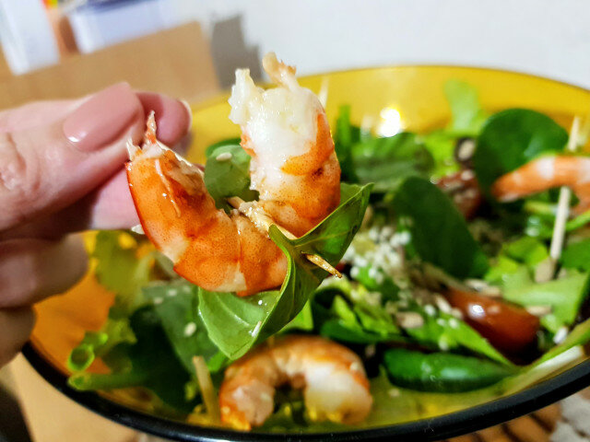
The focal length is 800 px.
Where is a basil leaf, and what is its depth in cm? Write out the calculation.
Position in the image: (297, 285)
Edges: (216, 344), (369, 193)
Size in the image = √((369 - 216)² + (344 - 193)²) = 215 px
Actual size ≈ 4.7 cm
Distance = focal length × actual size / size in the image = 800 × 4.7 / 215 = 17.5 cm
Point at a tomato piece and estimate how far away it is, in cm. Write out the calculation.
Position in the image: (496, 319)
Edges: (446, 293), (534, 340)
Size in the image = √((534 - 446)² + (340 - 293)²) = 100 px
Actual size ≈ 2.8 cm
Distance = focal length × actual size / size in the image = 800 × 2.8 / 100 = 22.4 cm
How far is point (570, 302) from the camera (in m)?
0.227
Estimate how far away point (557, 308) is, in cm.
23.1
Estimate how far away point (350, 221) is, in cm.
17.5
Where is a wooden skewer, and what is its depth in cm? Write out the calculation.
Position in the image: (559, 217)
Edges: (546, 280), (579, 118)
Size in the image = √((579 - 546)² + (280 - 118)²) = 165 px
Actual size ≈ 5.1 cm
Distance = focal length × actual size / size in the image = 800 × 5.1 / 165 = 24.7 cm
